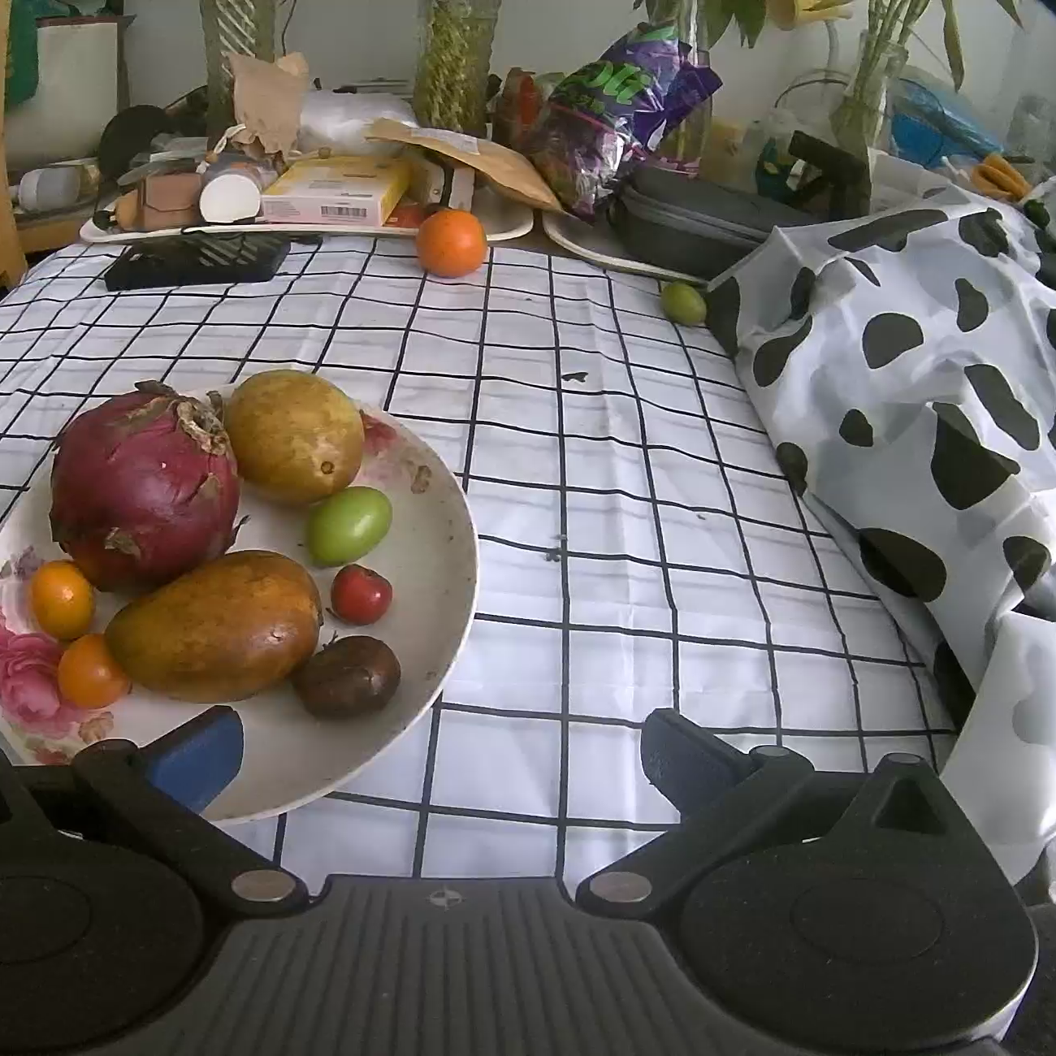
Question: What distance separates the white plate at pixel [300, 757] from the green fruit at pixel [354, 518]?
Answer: 9.3 centimeters

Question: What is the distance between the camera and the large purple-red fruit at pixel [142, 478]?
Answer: 18.4 centimeters

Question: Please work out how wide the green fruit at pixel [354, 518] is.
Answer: 2.6 centimeters

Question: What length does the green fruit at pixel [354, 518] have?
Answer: 3.6 centimeters

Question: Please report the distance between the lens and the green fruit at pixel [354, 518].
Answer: 23.2 centimeters

